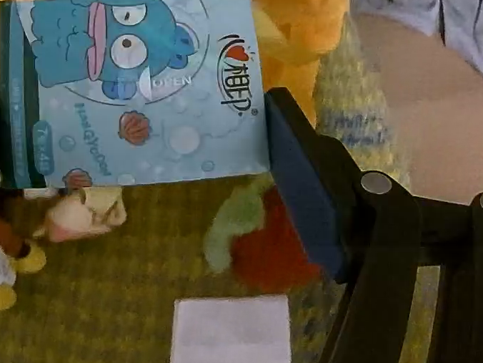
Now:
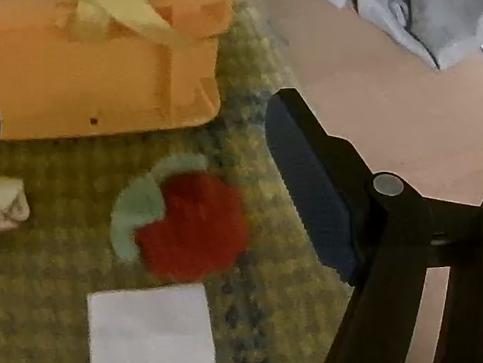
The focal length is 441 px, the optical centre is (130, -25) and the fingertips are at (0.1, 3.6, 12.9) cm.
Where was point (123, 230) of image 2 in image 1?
[219, 239]
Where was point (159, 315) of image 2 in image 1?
[242, 324]
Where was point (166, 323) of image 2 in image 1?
[248, 332]
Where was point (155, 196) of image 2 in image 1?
[256, 207]
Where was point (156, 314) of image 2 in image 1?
[239, 323]
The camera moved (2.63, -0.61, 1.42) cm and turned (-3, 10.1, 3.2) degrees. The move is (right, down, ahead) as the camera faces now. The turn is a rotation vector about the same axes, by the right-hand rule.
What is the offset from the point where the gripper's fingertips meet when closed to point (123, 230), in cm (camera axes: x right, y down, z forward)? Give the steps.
Match in image 1: (219, 239)
Lens distortion: too large to triangulate
Depth by eye ≈ 23.8 cm
Right of the camera ≈ -0.4 cm
Down from the camera ≈ 15.6 cm
Offset = (right, down, depth) − fingertips = (-0.4, 15.6, 23.8) − (0.1, 3.6, 12.9) = (-0.5, 12.0, 10.9) cm
Between the fingers? no
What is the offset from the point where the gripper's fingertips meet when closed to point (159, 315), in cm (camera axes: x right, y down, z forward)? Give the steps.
Match in image 1: (242, 324)
Lens distortion: too large to triangulate
Depth by eye ≈ 21.5 cm
Right of the camera ≈ 1.8 cm
Down from the camera ≈ 21.3 cm
Offset = (right, down, depth) − fingertips = (1.8, 21.3, 21.5) − (0.1, 3.6, 12.9) = (1.7, 17.7, 8.6) cm
Between the fingers? no
